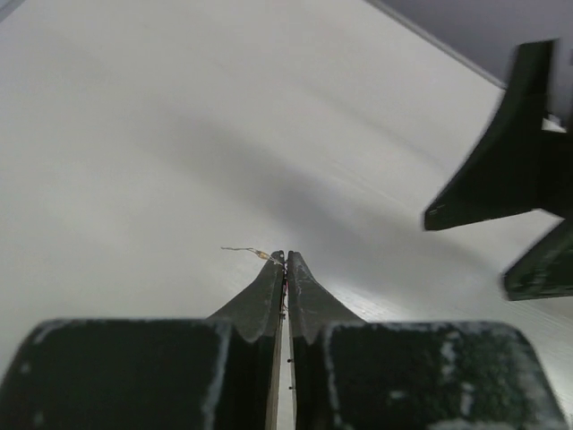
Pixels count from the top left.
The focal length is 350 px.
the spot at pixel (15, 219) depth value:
26.1 cm
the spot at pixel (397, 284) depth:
35.0 cm
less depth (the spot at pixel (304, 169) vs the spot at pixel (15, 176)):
the spot at pixel (15, 176)
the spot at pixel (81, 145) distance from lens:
29.2 cm
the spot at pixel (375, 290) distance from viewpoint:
34.0 cm
